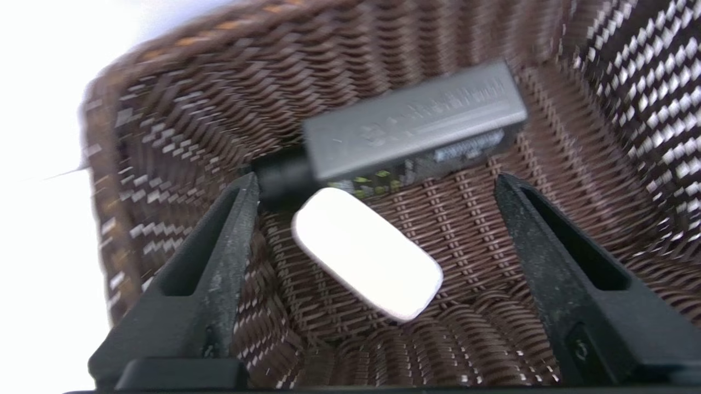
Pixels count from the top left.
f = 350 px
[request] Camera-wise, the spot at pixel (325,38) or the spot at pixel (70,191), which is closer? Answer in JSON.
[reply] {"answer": "spot at pixel (325,38)"}
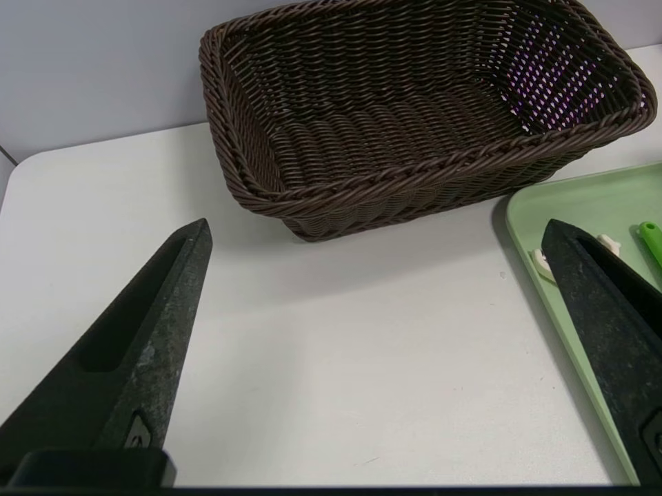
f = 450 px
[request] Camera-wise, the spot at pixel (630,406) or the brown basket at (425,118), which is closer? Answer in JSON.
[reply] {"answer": "spot at pixel (630,406)"}
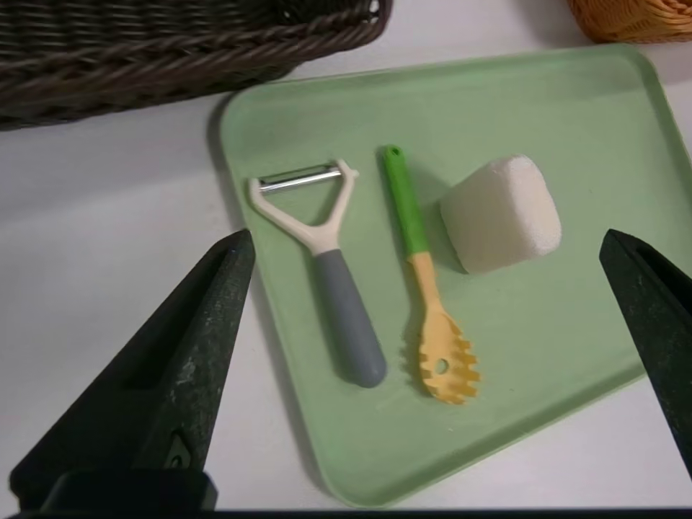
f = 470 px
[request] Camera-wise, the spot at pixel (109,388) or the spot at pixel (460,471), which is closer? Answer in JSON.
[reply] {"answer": "spot at pixel (109,388)"}
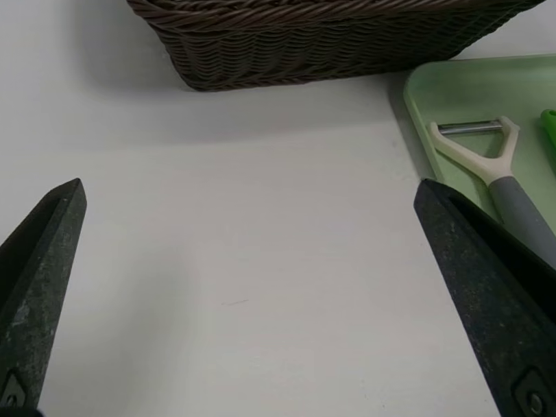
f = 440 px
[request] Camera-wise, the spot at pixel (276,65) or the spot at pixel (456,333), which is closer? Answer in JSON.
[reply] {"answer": "spot at pixel (456,333)"}
